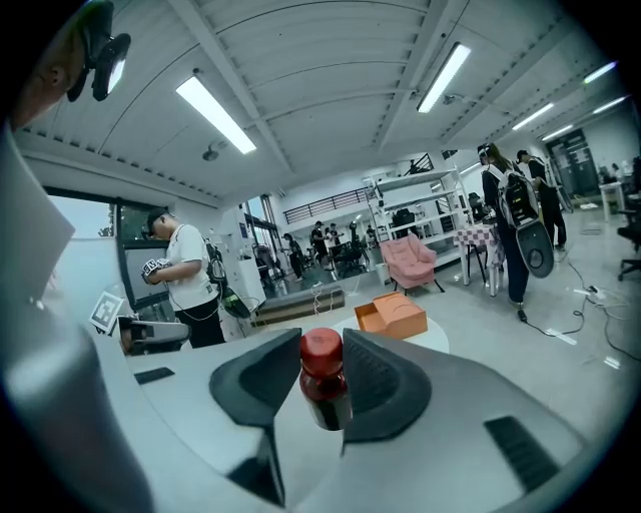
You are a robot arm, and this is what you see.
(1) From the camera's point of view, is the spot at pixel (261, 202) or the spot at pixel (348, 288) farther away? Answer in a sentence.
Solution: Given the spot at pixel (348, 288) and the spot at pixel (261, 202), the farther one from the lens is the spot at pixel (261, 202).
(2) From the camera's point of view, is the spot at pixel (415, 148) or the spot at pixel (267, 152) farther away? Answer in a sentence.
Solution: Given the spot at pixel (267, 152) and the spot at pixel (415, 148), the farther one from the lens is the spot at pixel (415, 148).
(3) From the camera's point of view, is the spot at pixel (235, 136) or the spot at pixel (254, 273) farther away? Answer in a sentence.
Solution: Given the spot at pixel (254, 273) and the spot at pixel (235, 136), the farther one from the lens is the spot at pixel (254, 273).
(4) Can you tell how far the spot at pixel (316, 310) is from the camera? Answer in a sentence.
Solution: The spot at pixel (316, 310) lies at roughly 2.55 m from the camera.
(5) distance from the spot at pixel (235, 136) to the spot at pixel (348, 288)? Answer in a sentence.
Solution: The estimated distance from the spot at pixel (348, 288) to the spot at pixel (235, 136) is 3.14 m.
